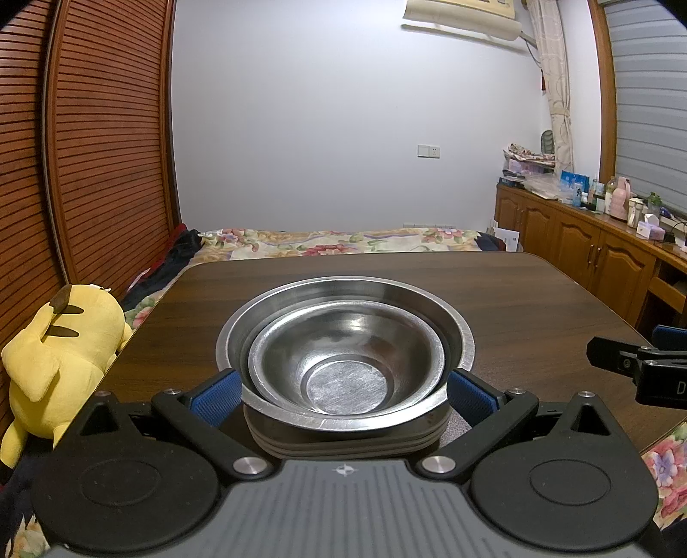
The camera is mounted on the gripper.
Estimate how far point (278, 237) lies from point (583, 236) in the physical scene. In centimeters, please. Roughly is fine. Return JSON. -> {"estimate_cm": 160}
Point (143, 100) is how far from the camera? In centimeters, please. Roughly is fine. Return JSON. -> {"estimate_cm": 87}
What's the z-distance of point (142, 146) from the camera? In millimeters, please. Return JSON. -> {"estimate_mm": 950}
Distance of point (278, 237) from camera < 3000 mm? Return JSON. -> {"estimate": true}
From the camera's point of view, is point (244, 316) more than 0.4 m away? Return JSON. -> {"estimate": false}
